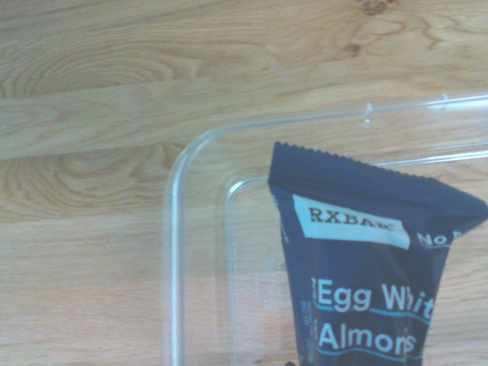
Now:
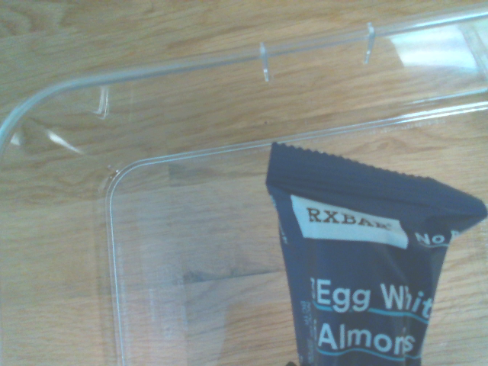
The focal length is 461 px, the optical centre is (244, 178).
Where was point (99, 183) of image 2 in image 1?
[220, 192]
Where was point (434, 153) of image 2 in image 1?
[479, 185]
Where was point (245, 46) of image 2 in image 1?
[334, 97]
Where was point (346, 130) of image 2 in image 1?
[411, 163]
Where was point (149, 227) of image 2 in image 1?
[257, 228]
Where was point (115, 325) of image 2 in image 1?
[229, 298]
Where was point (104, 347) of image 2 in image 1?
[220, 314]
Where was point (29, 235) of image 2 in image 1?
[167, 228]
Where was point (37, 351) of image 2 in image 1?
[169, 315]
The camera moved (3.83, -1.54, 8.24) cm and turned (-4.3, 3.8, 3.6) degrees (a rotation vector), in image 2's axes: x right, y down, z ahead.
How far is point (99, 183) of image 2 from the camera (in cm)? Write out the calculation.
Match in image 1: (220, 192)
Lens distortion: small
Without the rotation = (220, 192) rotated by (4.3, -3.8, -3.6) degrees = (189, 160)
Disparity in x = 189 - 99 = 90 px
Pixels from centre = 189 - 244 = -55 px
Depth = (focal length · move right - pixels from centre · move ahead) / disparity = (461 · 3.83 - (-55) · 8.24) / 90 = (1765.63 - (-453.2)) / 90 = 2218.83 / 90 = 24.7 cm
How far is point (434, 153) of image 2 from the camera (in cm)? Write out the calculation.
Match in image 1: (479, 185)
Lens distortion: small
Without the rotation = (479, 185) rotated by (4.3, -3.8, -3.6) degrees = (441, 137)
Disparity in y = 137 - 153 = -16 px
Pixels from centre = 137 - 178 = -41 px
Depth = (focal length · move down - pixels from centre · move ahead) / disparity = (461 · (-1.54) - (-41) · 8.24) / (-16) = (-709.94 - (-337.84)) / (-16) = -372.1 / (-16) = 23.3 cm
